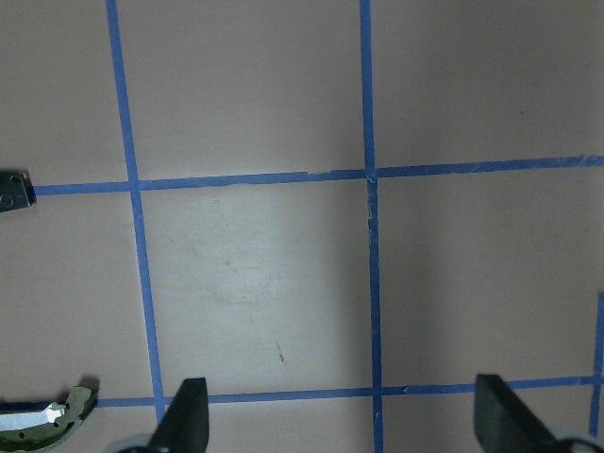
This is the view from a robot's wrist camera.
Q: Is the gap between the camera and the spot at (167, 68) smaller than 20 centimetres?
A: Nope.
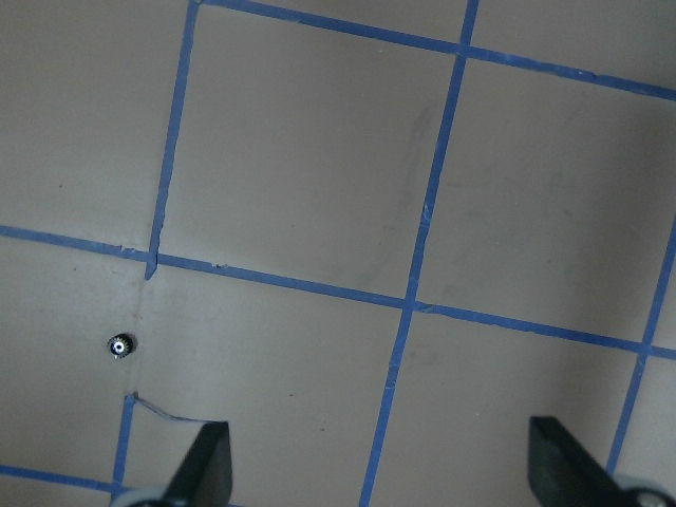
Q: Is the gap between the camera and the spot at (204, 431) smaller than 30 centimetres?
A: Yep.
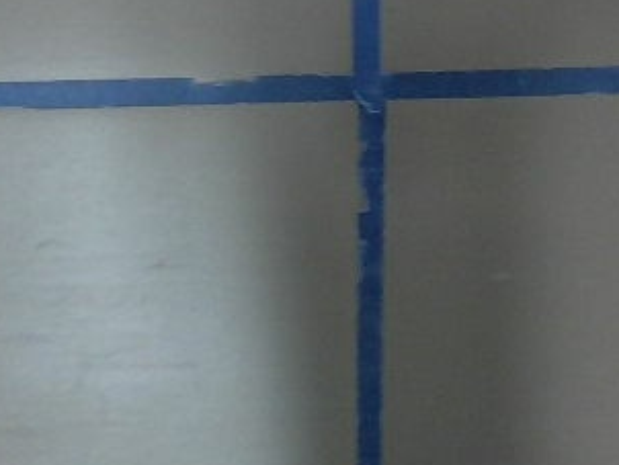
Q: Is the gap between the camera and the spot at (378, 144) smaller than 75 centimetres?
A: Yep.
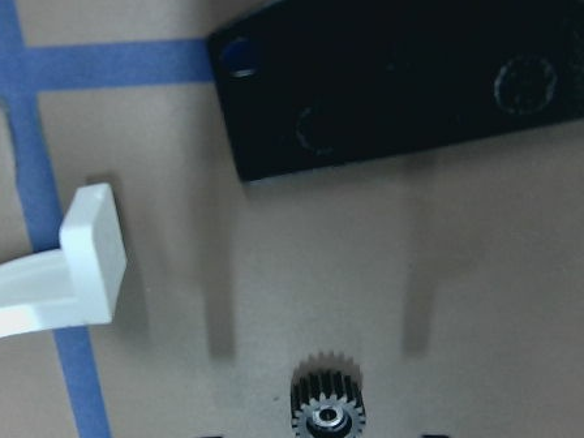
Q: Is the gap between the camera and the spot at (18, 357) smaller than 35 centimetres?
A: Yep.
